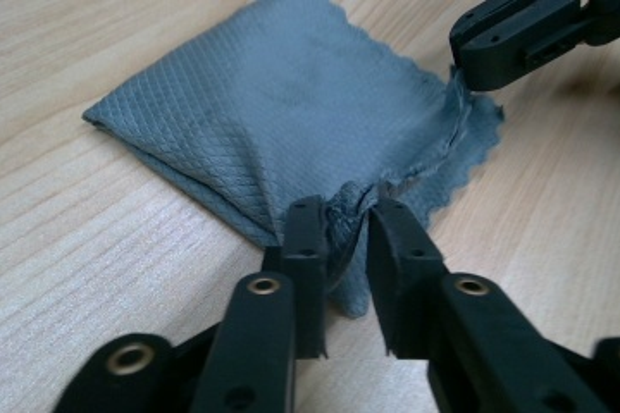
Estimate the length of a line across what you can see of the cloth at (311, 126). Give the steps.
True size: about 11.4 cm
Opposite edges: (194, 38), (429, 215)
Apparent size = sqrt((429 - 194)^2 + (215 - 38)^2) = 294 px
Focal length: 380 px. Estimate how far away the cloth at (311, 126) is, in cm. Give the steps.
Depth = focal length * true size / apparent size = 380 * 11.4 / 294 = 14.7 cm
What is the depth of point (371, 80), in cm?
16.6
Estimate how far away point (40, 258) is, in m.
0.108
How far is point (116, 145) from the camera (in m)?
0.130
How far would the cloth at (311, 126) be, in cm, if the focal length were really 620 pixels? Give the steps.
Depth = focal length * true size / apparent size = 620 * 11.4 / 294 = 24.0 cm
